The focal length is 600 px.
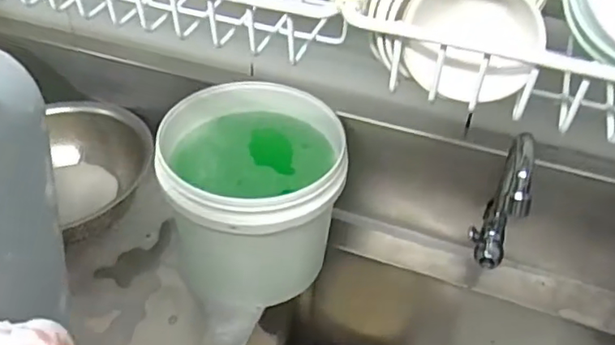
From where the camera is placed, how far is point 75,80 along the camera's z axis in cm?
95.5

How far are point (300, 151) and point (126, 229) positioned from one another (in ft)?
0.974

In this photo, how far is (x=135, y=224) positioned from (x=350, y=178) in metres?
0.325

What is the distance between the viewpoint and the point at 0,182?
0.287 meters

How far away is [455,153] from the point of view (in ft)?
2.751

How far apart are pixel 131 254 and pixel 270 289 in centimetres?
21.5

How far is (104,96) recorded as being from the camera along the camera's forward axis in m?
0.967

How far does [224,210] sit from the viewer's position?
0.649 m

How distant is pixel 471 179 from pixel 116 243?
0.502 metres

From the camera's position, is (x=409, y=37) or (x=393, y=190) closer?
(x=409, y=37)

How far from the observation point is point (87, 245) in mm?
841

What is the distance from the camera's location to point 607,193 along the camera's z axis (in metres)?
0.787

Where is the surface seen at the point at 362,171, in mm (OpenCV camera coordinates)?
(83, -2, 915)

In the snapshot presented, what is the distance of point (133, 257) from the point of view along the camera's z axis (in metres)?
0.847

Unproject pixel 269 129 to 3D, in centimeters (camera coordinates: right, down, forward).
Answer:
(-4.8, -5.6, 77.2)

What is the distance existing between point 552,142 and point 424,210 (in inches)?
7.97

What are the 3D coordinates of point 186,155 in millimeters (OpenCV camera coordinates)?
(-150, -22, 745)

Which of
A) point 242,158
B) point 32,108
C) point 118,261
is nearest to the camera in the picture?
point 32,108

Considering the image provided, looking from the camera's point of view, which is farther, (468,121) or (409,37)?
(468,121)

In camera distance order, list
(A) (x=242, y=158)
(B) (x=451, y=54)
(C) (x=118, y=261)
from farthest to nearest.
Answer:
(C) (x=118, y=261), (A) (x=242, y=158), (B) (x=451, y=54)

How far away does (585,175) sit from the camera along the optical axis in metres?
0.780

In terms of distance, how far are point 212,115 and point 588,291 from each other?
55.7cm
